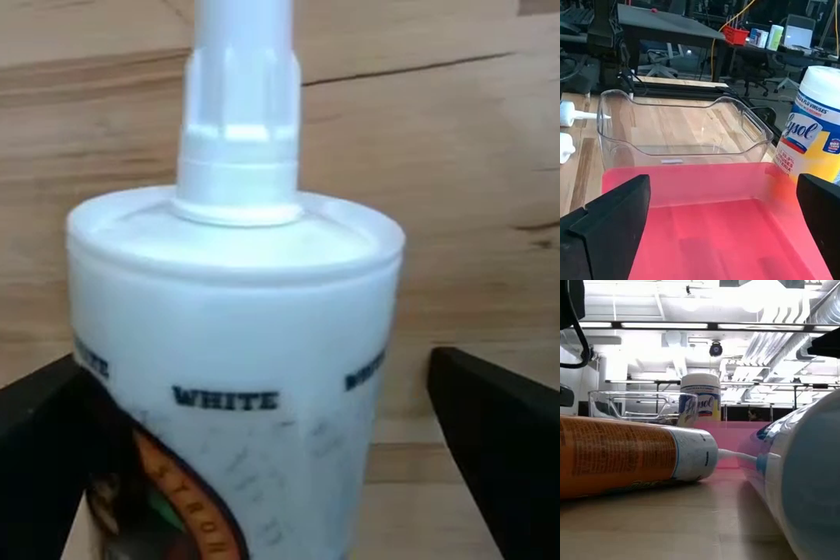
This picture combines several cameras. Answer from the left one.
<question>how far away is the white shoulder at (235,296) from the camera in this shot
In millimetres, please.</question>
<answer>The depth is 65 mm.</answer>
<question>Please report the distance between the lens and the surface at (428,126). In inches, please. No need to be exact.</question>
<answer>Around 4 in.</answer>
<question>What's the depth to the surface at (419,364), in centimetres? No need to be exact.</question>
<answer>Looks like 11 cm.</answer>
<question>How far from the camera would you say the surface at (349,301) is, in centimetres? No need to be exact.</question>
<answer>The camera is 7 cm from the surface at (349,301).</answer>
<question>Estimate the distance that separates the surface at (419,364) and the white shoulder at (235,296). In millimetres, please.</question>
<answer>Estimated: 60 mm.</answer>
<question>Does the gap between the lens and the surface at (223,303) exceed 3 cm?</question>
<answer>yes</answer>
